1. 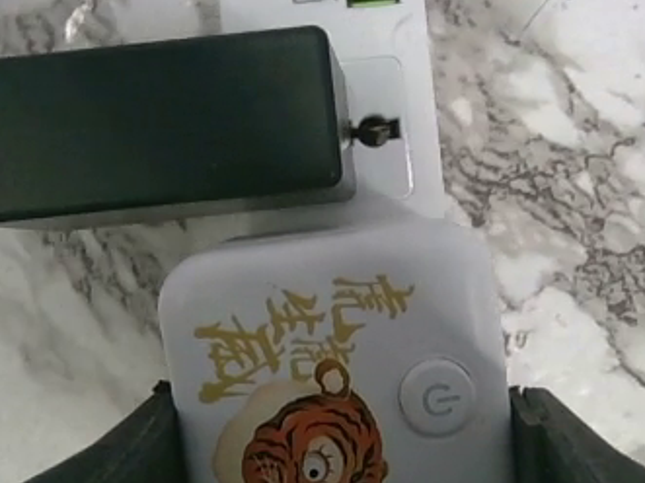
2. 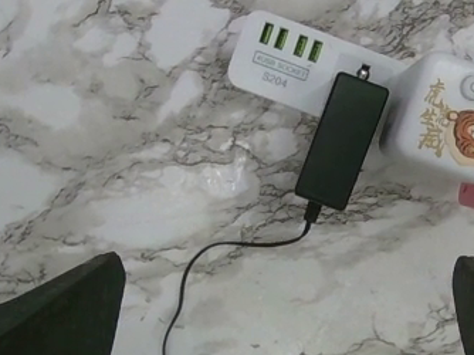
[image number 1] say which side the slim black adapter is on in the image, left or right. Left
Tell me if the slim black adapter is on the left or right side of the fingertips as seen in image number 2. Right
